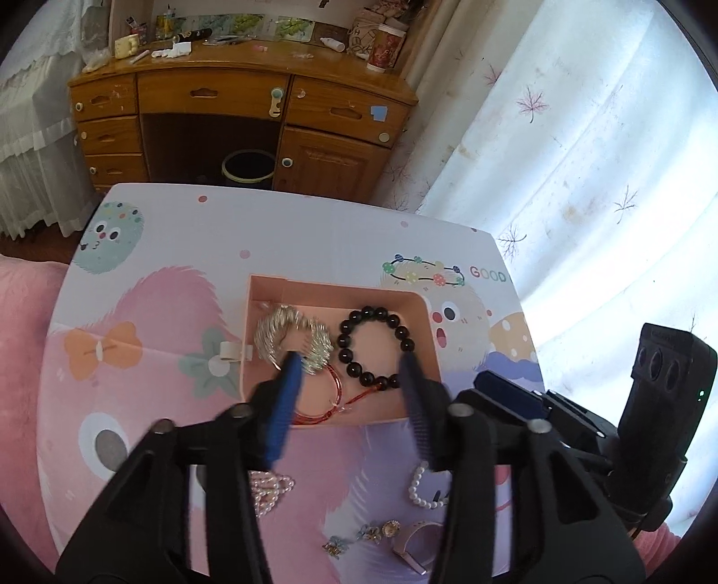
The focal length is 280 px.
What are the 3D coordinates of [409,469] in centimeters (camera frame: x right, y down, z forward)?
(5.7, 18.6, 22.5)

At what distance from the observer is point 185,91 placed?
538 mm

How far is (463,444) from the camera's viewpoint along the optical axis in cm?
6.3

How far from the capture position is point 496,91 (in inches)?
13.33

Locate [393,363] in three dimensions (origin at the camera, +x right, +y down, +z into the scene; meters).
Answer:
(0.044, 0.086, 0.283)

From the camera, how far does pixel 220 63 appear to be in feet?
1.613

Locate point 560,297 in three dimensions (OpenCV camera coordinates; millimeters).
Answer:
(313, 22, 328)

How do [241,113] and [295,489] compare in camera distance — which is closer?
[295,489]

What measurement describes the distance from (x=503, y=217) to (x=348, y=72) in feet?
1.927

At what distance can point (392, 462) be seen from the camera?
226 mm

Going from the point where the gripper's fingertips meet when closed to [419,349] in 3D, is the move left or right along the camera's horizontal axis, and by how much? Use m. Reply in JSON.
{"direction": "right", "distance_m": 0.071}

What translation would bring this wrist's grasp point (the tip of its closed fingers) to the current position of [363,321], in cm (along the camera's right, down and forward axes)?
(1.2, 0.8, 16.8)

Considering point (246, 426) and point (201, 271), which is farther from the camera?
point (201, 271)

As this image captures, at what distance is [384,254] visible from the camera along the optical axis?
14.37 inches

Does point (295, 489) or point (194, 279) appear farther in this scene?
point (194, 279)

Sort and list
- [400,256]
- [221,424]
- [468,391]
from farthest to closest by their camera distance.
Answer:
1. [400,256]
2. [468,391]
3. [221,424]

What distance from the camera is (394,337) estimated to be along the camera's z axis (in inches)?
11.80

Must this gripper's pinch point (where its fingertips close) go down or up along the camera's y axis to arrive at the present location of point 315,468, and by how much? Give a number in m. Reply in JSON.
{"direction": "down", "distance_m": 0.133}

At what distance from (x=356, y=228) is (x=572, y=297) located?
33.4cm

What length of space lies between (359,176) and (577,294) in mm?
734

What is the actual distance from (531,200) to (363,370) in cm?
39.4

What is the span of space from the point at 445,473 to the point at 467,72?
28.30 inches

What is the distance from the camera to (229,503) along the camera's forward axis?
4.3 cm

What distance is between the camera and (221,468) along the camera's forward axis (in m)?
0.053

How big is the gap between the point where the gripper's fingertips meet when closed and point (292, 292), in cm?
14.6

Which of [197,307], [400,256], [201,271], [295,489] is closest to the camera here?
[295,489]

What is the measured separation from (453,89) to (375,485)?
72.5 cm
